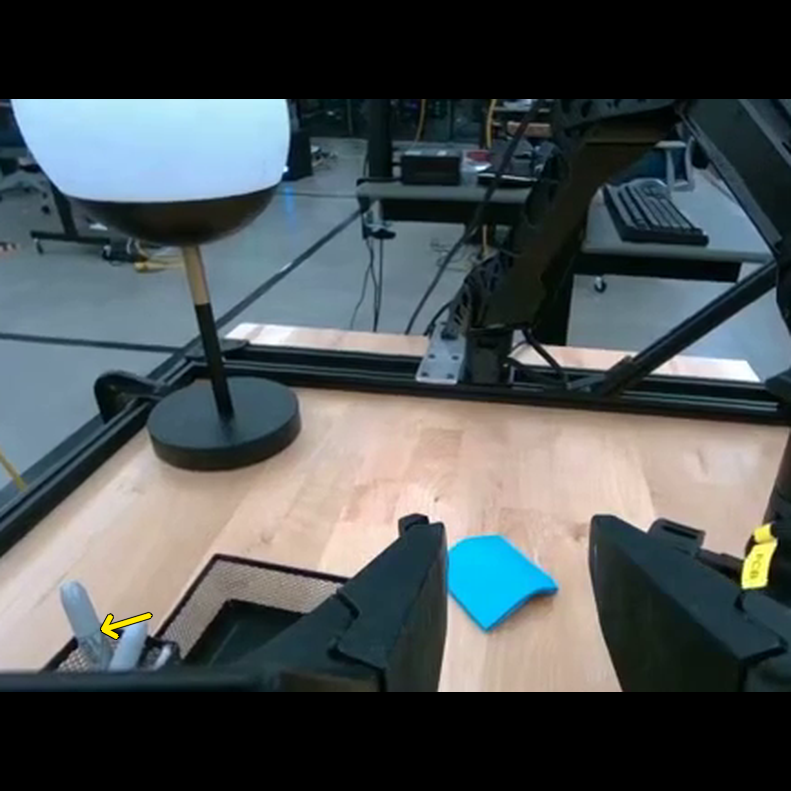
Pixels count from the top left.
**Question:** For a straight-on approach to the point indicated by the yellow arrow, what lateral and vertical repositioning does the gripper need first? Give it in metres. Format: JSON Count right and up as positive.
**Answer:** {"right_m": -0.191, "up_m": -0.138}

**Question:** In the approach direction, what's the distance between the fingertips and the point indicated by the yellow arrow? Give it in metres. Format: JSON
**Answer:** {"result_m": 0.145}

